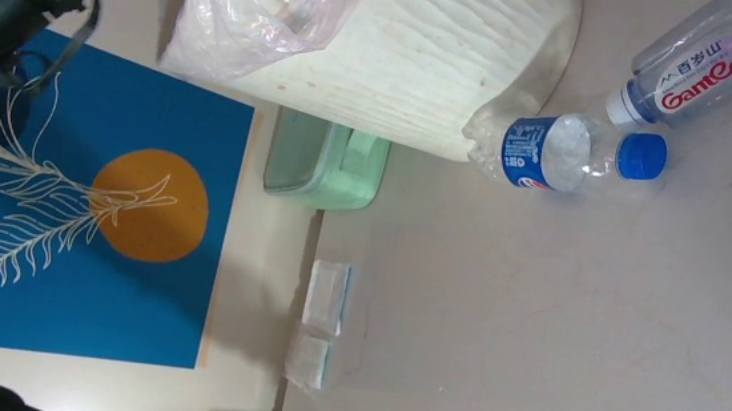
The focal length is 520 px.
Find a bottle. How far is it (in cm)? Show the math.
Position in the image: (575, 152)
Endpoints: (563, 192), (566, 115)
Span in pixels = sqrt((566 - 563)**2 + (192 - 115)**2) = 77 px
Physical span ~ 5.6 cm
Distance from the camera = focal length * physical span / span in pixels = 520 * 5.6 / 77 = 37.8 cm
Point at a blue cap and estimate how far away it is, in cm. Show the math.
Position in the image: (640, 153)
Endpoints: (616, 156), (667, 156)
Span in pixels = 667 - 616 = 51 px
Physical span ~ 3.3 cm
Distance from the camera = focal length * physical span / span in pixels = 520 * 3.3 / 51 = 33.6 cm
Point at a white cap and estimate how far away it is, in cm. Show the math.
Position in the image: (623, 113)
Endpoints: (613, 94), (634, 131)
Span in pixels = sqrt((634 - 613)**2 + (131 - 94)**2) = 43 px
Physical span ~ 2.9 cm
Distance from the camera = focal length * physical span / span in pixels = 520 * 2.9 / 43 = 35.1 cm
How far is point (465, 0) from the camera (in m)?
0.383
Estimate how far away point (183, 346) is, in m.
0.780
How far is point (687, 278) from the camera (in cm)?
32.8
